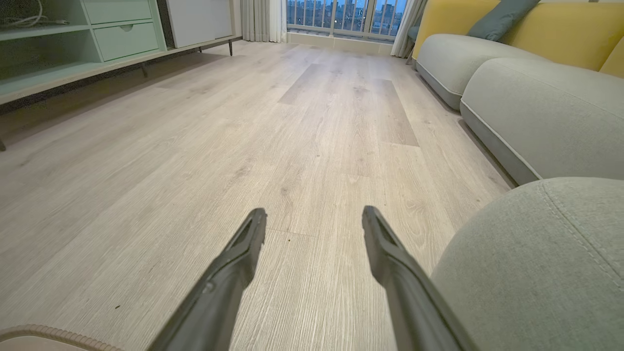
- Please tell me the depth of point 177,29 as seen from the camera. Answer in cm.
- 154.3 cm.
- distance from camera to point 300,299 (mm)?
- 490 mm.
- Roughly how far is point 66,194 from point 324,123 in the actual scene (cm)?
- 100.8 cm.
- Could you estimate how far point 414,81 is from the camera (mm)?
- 2158 mm.
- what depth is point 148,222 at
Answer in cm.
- 62.1 cm.
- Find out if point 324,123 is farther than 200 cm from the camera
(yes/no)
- No.
